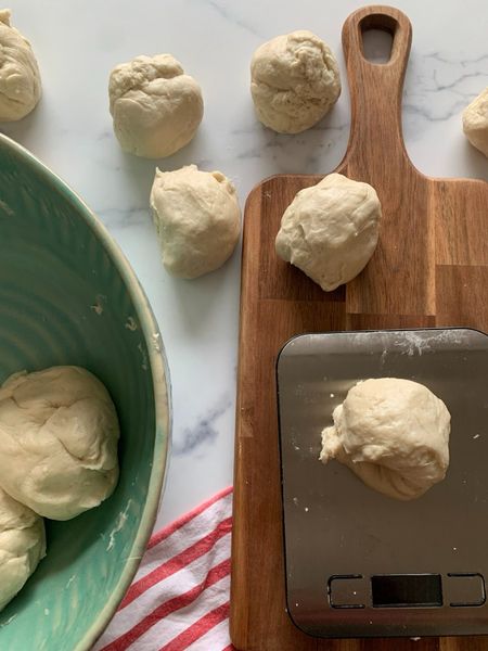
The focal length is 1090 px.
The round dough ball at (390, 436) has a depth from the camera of 64.2 cm.
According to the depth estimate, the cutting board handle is 71.3 cm from the camera.
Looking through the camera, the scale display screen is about 66.8 cm away.
